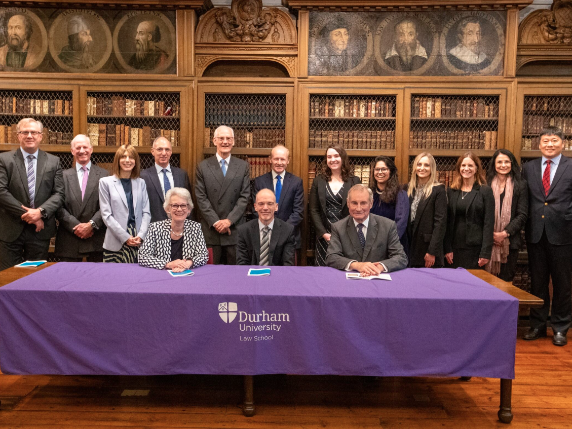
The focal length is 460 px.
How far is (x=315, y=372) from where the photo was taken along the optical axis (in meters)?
2.64

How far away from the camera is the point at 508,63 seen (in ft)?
16.2

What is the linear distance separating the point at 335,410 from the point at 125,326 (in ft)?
4.51

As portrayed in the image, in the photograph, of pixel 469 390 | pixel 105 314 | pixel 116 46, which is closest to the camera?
pixel 105 314

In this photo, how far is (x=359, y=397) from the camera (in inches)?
121

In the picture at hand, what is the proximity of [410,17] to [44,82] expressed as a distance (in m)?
3.95

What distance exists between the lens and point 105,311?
8.53ft

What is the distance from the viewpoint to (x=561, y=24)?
16.7 ft

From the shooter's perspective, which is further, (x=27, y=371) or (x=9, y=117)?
(x=9, y=117)

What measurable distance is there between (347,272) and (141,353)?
1386 mm

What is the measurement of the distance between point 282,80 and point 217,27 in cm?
91

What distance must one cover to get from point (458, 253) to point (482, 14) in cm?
256

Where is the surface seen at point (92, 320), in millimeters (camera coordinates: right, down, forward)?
(-1103, 607, 2605)

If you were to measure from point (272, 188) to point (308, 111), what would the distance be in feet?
3.27

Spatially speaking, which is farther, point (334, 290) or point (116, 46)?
point (116, 46)

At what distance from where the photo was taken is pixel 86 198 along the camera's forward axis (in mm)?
4155

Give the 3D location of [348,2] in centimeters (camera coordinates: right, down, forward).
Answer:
(65, -220, 484)

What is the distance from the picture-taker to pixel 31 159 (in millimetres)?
4100

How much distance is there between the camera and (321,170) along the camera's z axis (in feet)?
16.8

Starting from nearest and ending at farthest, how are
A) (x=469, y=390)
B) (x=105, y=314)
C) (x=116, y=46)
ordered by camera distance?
(x=105, y=314) < (x=469, y=390) < (x=116, y=46)

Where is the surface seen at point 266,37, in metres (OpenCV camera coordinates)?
(-0.21, -1.91, 5.00)

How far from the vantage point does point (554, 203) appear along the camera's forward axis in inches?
173

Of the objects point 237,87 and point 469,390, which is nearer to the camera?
point 469,390
